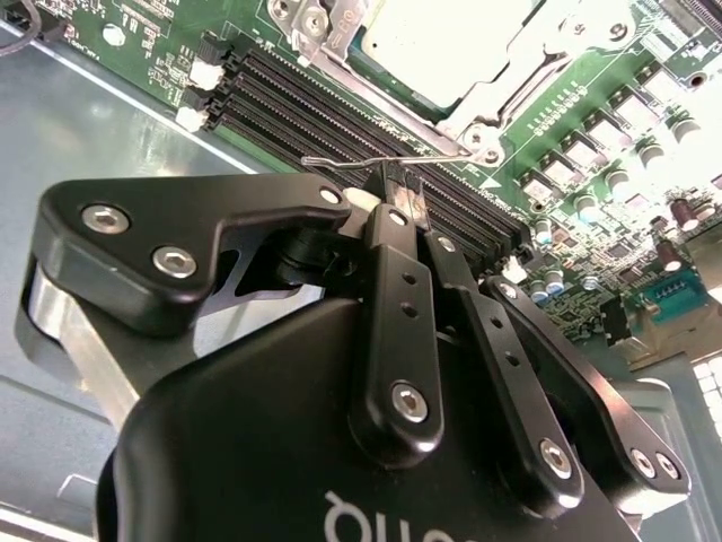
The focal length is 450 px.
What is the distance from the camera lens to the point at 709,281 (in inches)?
6.75

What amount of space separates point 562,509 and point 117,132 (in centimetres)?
18.6

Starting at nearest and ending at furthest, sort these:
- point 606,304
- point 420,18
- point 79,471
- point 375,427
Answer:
point 375,427, point 79,471, point 420,18, point 606,304

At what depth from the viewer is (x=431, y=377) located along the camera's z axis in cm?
7.6

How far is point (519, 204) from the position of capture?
0.632ft

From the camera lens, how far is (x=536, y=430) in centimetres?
7.7

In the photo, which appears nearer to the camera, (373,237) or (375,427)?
(375,427)

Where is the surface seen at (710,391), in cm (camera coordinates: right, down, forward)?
(14.1, 4.9, 17.7)

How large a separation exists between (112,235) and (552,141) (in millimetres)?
157

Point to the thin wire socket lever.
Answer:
[340,166]

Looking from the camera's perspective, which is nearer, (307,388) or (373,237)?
(307,388)

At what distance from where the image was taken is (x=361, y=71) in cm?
16.3

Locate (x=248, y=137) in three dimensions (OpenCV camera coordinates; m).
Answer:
(-0.047, -0.056, 0.191)

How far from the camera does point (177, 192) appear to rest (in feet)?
0.291

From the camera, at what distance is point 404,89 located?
0.165 m

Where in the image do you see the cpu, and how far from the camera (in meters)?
[442, 38], 0.145 meters

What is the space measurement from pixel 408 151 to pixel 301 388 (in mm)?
136

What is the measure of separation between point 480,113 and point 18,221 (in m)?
0.156

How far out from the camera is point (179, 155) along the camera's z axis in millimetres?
183

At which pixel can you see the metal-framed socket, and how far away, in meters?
[485,113], 0.163 meters
